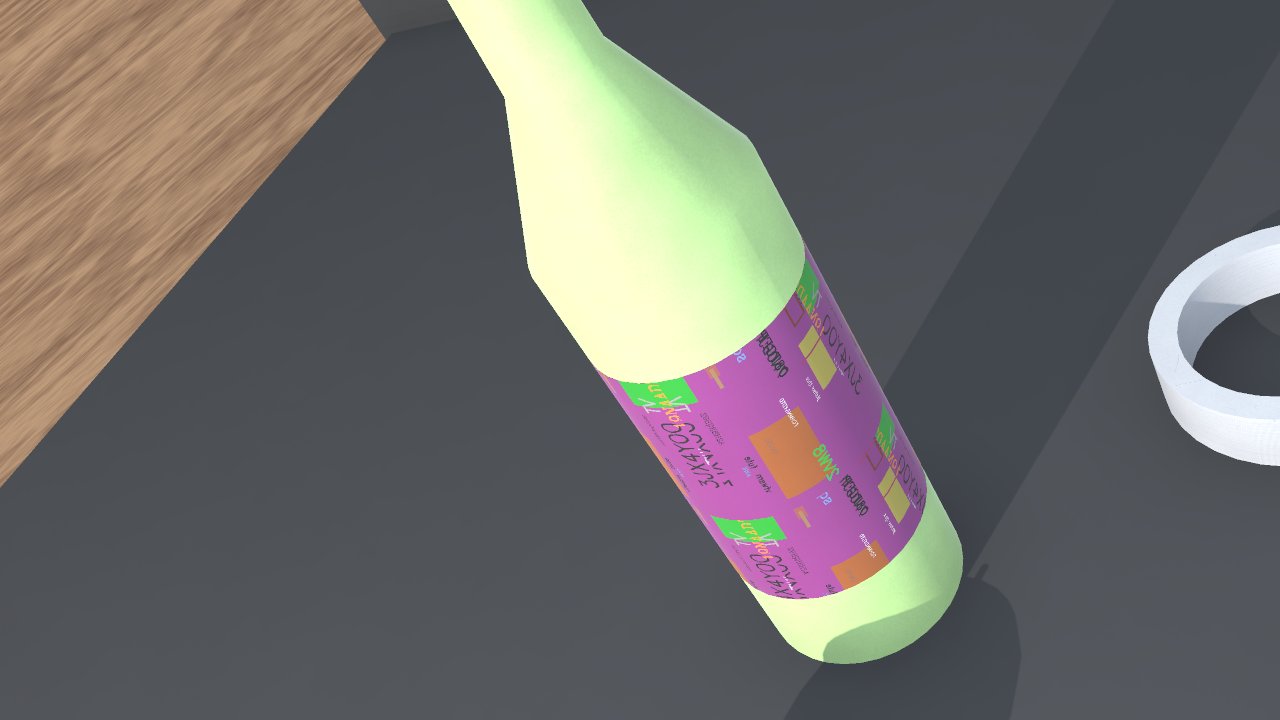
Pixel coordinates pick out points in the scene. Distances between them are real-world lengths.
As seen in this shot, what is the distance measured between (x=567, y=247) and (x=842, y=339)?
0.098 m

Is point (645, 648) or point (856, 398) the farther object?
point (645, 648)

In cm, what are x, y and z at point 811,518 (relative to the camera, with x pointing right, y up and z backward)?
(5.5, -5.1, -43.1)

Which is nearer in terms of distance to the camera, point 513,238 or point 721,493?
point 721,493

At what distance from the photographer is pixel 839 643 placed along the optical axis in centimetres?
47.3

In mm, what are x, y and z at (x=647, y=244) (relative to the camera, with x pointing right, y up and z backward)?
(2, 31, -367)

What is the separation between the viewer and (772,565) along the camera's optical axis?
449 mm

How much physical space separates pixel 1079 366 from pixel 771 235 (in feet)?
0.658

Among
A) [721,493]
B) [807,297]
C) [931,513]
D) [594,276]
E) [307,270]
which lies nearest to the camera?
[594,276]

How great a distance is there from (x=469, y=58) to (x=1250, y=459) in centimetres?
73.5

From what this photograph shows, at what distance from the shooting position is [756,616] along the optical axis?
0.517m

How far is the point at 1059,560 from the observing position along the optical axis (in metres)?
0.470

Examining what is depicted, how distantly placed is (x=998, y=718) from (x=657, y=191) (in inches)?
8.29

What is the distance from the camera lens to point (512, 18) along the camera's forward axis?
34.4cm

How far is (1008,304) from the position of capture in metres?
0.573

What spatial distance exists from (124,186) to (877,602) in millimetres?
2205

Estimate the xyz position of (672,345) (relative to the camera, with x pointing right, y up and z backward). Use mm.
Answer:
(9, 4, -384)

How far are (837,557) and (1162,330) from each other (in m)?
0.153

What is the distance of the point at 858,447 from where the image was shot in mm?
428

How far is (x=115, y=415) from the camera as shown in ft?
2.959

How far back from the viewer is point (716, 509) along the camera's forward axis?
43.7 cm

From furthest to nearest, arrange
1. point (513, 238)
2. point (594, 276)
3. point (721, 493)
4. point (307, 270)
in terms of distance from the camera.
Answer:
1. point (307, 270)
2. point (513, 238)
3. point (721, 493)
4. point (594, 276)

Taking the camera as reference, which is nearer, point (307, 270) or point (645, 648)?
point (645, 648)
